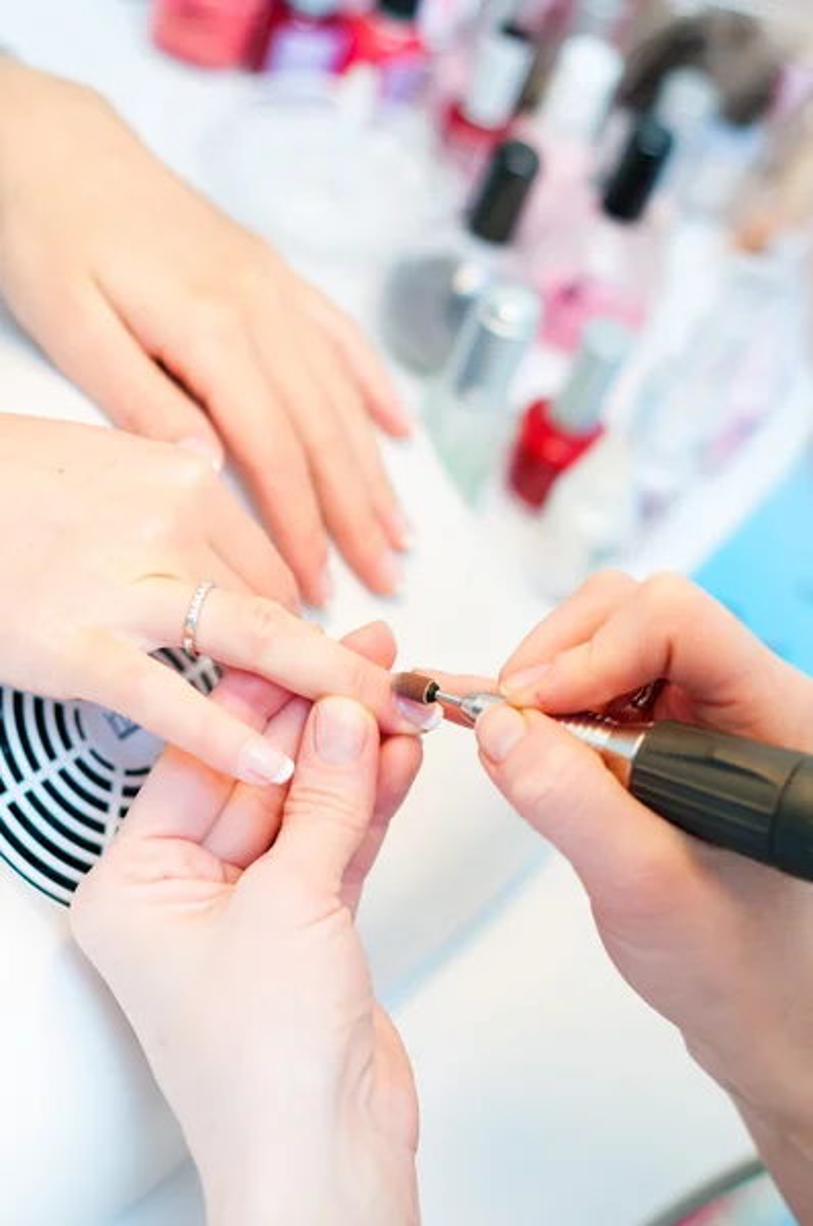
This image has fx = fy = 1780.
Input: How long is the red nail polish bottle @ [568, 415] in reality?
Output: 60 millimeters
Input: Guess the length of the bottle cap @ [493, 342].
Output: 35 millimeters
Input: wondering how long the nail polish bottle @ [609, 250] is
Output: 84 millimeters
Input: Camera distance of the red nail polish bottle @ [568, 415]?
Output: 532 millimeters
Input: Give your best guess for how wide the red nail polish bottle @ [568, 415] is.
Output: 22 millimeters
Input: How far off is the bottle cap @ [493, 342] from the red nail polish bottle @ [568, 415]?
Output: 49 millimeters
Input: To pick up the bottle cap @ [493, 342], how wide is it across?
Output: 19 millimeters
